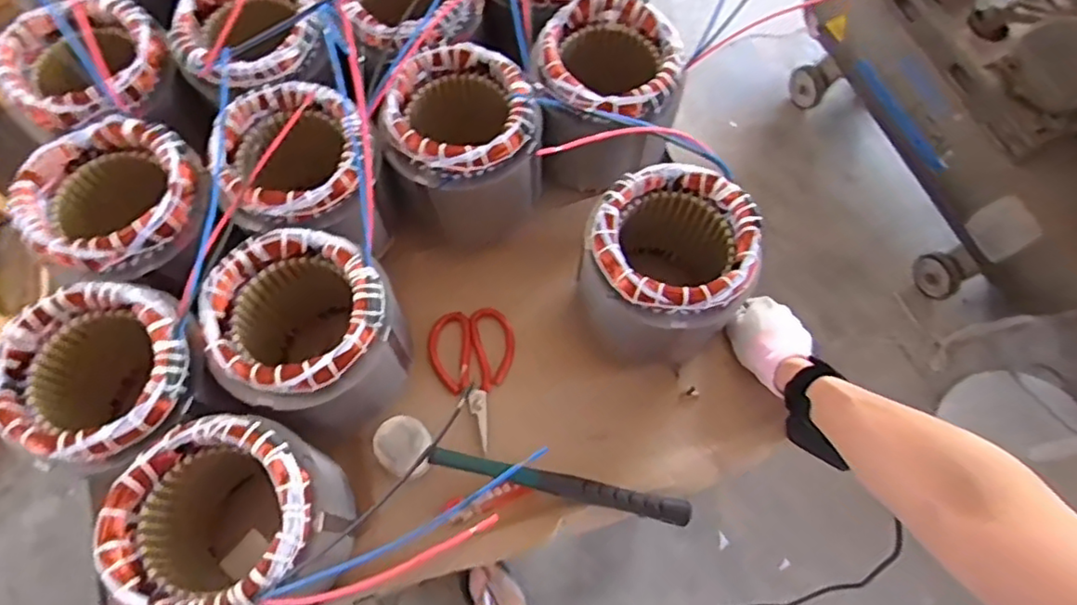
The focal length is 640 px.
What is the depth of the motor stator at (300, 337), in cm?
56.5
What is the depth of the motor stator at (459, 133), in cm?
66.1
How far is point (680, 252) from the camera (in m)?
0.54
